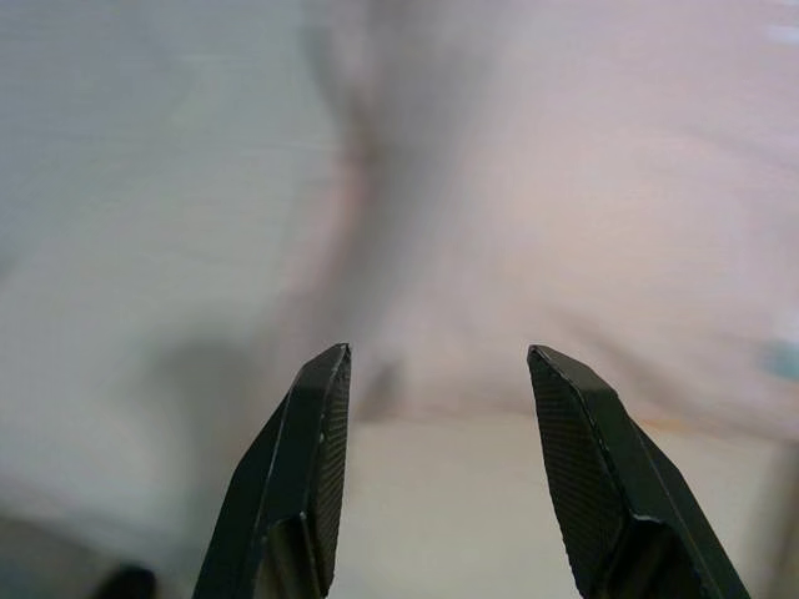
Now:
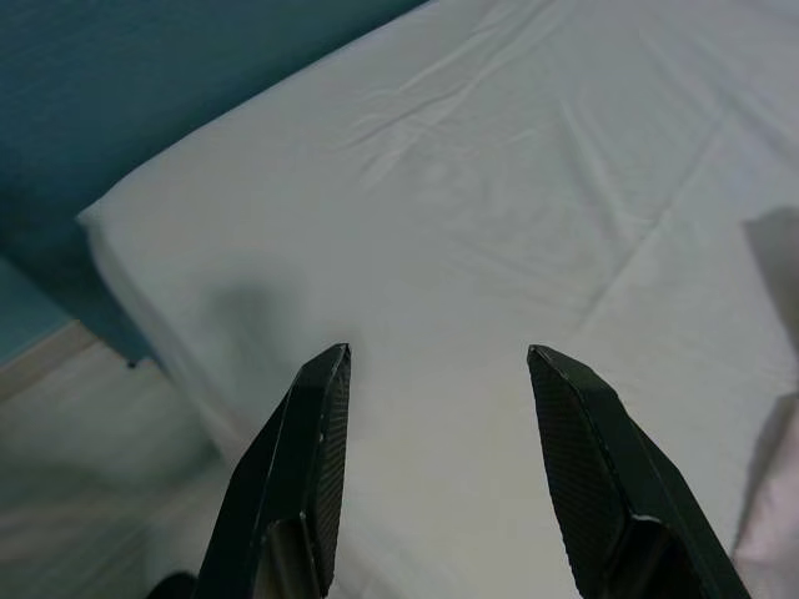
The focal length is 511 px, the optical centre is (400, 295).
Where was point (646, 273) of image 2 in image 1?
[251, 107]
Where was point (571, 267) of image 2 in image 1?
[183, 125]
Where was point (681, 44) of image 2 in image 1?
out of view
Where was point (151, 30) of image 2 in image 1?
out of view
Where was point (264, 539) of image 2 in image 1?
on the gripper
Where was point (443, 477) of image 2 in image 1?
[64, 331]
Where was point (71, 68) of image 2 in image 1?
out of view
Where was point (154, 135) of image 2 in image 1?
out of view
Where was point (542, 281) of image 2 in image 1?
[155, 145]
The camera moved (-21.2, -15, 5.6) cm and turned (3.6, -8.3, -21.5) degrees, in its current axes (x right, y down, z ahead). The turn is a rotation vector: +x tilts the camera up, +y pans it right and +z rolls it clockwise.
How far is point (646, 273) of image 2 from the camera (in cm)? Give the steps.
In image 1: (251, 107)
Lens distortion: small
Without the rotation = (251, 107) rotated by (-3.6, 8.3, 21.5) degrees = (398, 119)
Shift in x = 398 - 646 = -248 px
Pixels from centre = 398 - 400 = -2 px
Depth = (focal length · move right - pixels from centre · move ahead) / shift = (511 · (-21.2) - (-2) · 5.6) / (-248) = (-10833.2 - (-11.2)) / (-248) = -10822 / (-248) = 43.6 cm
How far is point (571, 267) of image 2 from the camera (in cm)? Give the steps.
In image 1: (183, 125)
Lens distortion: small
Without the rotation = (183, 125) rotated by (-3.6, 8.3, 21.5) degrees = (333, 115)
Shift in x = 333 - 571 = -238 px
Pixels from centre = 333 - 400 = -67 px
Depth = (focal length · move right - pixels from centre · move ahead) / shift = (511 · (-21.2) - (-67) · 5.6) / (-238) = (-10833.2 - (-375.2)) / (-238) = -10458 / (-238) = 43.9 cm
